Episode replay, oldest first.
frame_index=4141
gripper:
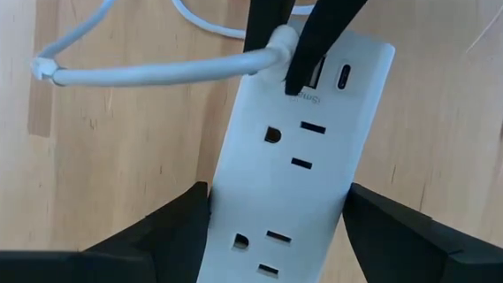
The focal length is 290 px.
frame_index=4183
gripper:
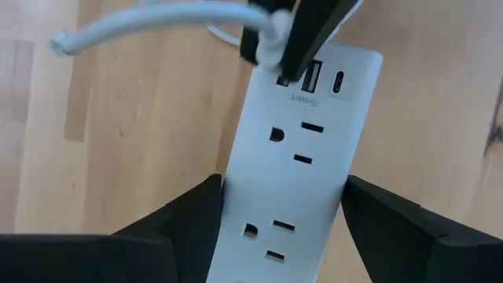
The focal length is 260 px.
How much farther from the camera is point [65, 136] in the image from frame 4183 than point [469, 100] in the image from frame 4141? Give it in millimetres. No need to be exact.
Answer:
33 mm.
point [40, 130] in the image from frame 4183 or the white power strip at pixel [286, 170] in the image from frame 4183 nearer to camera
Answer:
The white power strip at pixel [286, 170] in the image from frame 4183.
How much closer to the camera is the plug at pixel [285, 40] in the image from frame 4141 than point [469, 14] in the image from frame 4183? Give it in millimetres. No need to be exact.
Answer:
56 mm.
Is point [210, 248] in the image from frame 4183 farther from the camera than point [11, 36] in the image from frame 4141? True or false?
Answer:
False.
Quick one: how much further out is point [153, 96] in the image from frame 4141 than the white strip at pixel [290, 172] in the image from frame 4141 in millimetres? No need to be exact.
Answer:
51 mm.
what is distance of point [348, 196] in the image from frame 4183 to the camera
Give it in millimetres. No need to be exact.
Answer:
87 mm.
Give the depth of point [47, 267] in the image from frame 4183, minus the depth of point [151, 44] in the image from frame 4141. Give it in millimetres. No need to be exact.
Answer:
-113 mm.
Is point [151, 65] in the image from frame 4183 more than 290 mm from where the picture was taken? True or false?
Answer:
False.
